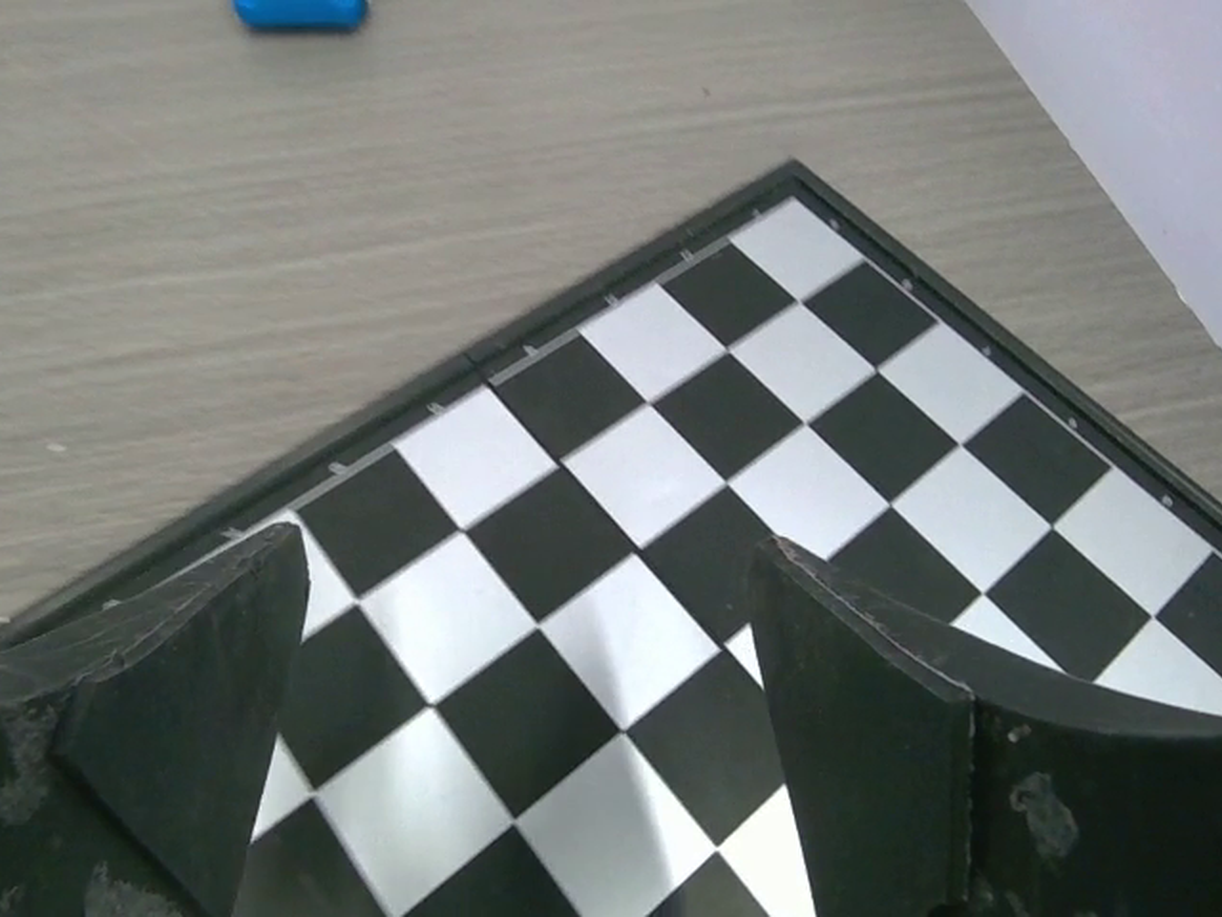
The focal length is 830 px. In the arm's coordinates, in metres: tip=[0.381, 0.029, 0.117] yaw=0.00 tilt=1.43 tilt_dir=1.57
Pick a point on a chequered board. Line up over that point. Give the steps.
Chequered board: pixel (527, 765)
Spot straight below the gripper: (521, 684)
Error right in the image ≈ 0.002 m
Error up in the image ≈ -0.020 m
Image right, in the arm's axes = (cos(yaw), sin(yaw)) = (cos(0.00), sin(0.00)) = (1.000, 0.000)
Image up, in the arm's axes = (-sin(yaw), cos(yaw)) = (0.000, 1.000)
Move = error right * image right + error up * image up = 0.002 * (1.000, 0.000) + (-0.020) * (0.000, 1.000) = (0.002, -0.020) m
Target = tip + move = (0.381, 0.029) + (0.002, -0.020) = (0.383, 0.009) m
Length of the move = sqrt(0.002^2 + (-0.020)^2) = 0.02010 m
Lined up before moving (within 0.02 m)? 0.02010 >= 0.02, so no
